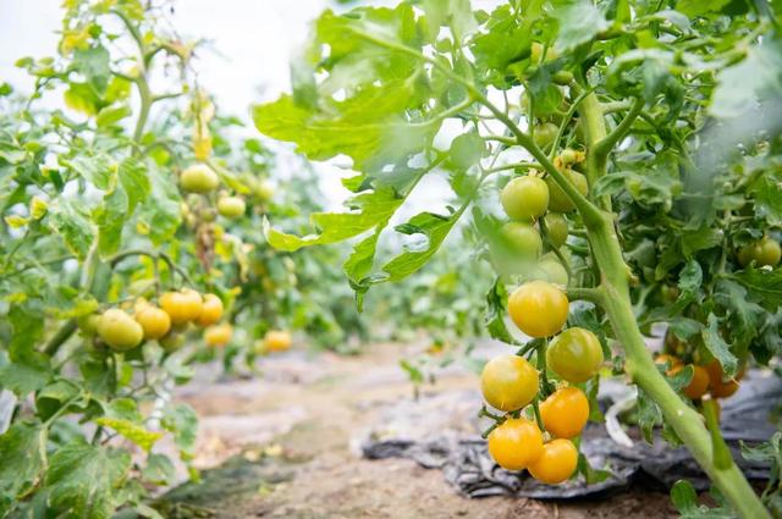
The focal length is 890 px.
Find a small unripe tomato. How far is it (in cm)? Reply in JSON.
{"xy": [508, 382], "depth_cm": 54.1}
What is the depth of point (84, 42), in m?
0.852
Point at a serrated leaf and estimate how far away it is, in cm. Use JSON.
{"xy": [131, 431], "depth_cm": 77.3}
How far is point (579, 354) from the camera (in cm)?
54.5
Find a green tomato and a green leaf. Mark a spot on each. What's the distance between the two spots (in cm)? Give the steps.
Green tomato: at (574, 354), depth ≈ 54.6 cm
Green leaf: at (341, 221), depth ≈ 54.2 cm
Gap across the image ≈ 16.5 cm
Depth gap = 54.6 - 54.2 = 0.4 cm
Total distance = sqrt(gap across the image^2 + depth gap^2) = sqrt(16.5^2 + 0.4^2) = 16.5 cm
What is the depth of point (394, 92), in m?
0.477
